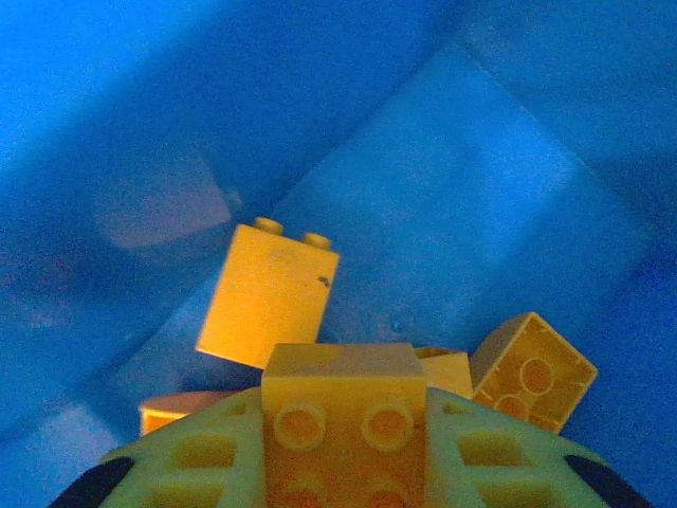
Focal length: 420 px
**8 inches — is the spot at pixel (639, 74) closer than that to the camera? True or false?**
true

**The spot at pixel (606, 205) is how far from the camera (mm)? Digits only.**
178

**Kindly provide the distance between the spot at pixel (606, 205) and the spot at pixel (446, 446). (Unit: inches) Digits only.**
6.2

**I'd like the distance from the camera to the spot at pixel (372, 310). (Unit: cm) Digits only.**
15.8

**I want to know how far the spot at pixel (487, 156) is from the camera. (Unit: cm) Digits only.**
17.4

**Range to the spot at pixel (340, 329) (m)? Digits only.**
0.155

